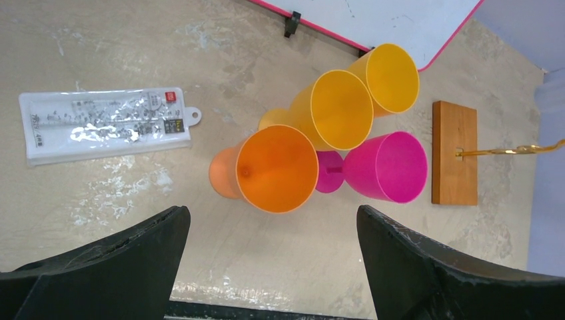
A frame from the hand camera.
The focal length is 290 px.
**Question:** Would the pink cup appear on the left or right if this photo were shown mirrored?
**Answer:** left

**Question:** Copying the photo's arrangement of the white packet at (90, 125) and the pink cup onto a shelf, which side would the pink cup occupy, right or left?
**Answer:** right

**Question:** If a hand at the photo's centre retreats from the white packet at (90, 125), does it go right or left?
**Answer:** right

